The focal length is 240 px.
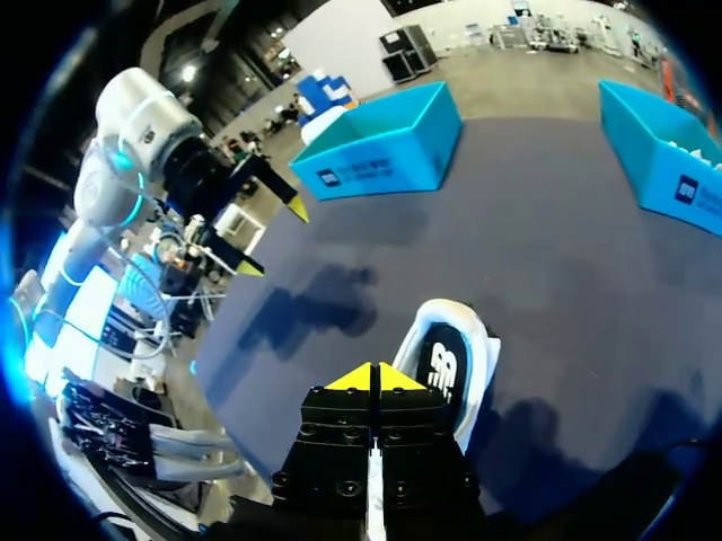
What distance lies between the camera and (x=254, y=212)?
11.172 ft

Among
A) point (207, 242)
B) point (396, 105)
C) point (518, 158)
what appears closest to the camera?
point (207, 242)

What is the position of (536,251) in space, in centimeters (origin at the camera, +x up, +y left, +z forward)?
(3.6, -22.4, 27.8)

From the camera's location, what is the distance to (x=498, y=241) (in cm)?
31.7

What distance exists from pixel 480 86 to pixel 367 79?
3.196 meters

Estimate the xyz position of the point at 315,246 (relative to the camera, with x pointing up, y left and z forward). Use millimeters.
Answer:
(71, 141, 532)

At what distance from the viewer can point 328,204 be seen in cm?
60.6

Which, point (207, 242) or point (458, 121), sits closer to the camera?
point (207, 242)

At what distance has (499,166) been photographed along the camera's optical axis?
0.391 meters

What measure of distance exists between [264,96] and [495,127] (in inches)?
281.31

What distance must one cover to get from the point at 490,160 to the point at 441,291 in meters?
0.312

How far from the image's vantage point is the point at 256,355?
1.448 feet

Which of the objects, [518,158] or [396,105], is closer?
[518,158]

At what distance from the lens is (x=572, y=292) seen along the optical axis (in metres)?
0.226

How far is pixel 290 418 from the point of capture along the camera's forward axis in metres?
0.324

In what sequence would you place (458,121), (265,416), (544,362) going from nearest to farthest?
(544,362), (265,416), (458,121)

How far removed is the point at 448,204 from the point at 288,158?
4.566 metres

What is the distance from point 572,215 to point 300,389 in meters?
0.521

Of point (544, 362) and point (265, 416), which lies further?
point (265, 416)

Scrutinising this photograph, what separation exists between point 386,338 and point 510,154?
0.439 meters

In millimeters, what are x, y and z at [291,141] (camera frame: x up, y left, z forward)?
(3039, 1902, 4441)

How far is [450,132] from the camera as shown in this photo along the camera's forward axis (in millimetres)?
459

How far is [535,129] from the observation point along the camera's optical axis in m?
0.395
